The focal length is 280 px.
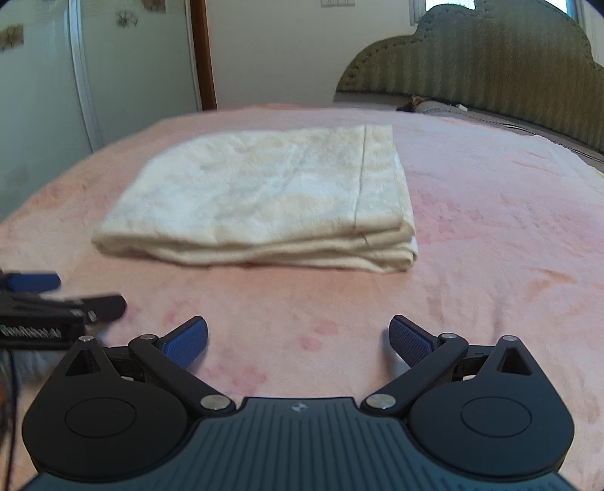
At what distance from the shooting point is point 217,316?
156 millimetres

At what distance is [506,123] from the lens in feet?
3.519

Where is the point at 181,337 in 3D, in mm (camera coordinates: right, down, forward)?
(-48, 30, 99)

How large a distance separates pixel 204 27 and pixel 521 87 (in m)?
1.894

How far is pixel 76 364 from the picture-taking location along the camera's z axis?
0.062m

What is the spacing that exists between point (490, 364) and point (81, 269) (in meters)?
0.295

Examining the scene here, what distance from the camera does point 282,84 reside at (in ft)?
4.666

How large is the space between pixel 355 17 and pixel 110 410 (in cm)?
170.9

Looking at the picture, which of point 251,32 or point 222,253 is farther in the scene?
point 251,32

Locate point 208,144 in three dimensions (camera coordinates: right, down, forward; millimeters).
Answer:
(-116, -137, 308)

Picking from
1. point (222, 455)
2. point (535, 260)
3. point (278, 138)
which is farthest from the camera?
point (278, 138)

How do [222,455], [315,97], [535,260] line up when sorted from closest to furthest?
[222,455], [535,260], [315,97]

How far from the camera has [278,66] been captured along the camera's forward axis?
53.52 inches

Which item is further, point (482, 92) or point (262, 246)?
point (482, 92)

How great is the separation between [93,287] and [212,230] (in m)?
0.116

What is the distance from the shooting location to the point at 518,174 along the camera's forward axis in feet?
1.078

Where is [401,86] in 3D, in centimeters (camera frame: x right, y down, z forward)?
(50.5, -90.5, 123.7)

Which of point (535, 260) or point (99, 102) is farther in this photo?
point (99, 102)

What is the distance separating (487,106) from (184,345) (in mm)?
1704

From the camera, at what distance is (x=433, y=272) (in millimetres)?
173

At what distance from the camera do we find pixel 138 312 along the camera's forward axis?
0.160 metres

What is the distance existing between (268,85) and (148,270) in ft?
5.315

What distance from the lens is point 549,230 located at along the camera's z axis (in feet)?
0.682
